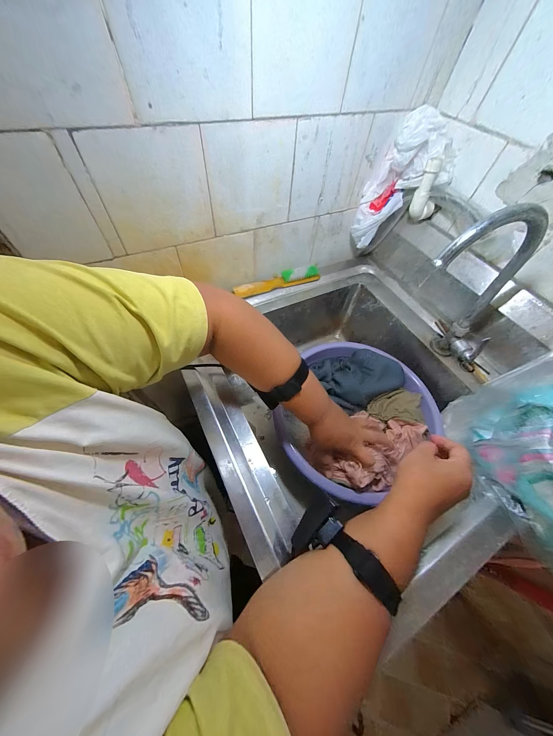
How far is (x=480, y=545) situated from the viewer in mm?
314

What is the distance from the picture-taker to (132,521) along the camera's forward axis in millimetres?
245

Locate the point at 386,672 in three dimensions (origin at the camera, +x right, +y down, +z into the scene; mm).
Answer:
(353, 983, 774)

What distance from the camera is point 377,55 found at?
35.0 centimetres

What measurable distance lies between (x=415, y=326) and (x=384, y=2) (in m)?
0.47

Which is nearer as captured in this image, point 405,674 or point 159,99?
point 159,99

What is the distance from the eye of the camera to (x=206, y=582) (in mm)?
263

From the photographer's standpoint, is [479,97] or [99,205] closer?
[99,205]

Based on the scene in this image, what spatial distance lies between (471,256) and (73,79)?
2.047ft

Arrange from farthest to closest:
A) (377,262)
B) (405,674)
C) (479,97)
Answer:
(405,674) → (377,262) → (479,97)

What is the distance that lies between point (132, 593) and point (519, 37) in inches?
31.83

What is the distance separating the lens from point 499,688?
68.1 cm

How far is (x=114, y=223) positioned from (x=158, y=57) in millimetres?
193

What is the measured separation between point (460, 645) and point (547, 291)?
1.11 metres

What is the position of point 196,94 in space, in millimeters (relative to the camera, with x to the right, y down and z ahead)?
(-100, -339, 297)

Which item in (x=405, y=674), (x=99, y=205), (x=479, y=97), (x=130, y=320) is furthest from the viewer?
(x=405, y=674)

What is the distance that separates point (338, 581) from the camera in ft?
0.77

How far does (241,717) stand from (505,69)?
81.6 cm

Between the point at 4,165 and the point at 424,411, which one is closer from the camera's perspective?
the point at 4,165

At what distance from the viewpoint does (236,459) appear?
36.2 centimetres

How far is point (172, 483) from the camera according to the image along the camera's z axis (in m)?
0.33

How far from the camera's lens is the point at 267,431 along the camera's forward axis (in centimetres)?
58.0

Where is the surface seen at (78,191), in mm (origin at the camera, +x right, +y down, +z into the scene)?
(-262, -234, 317)
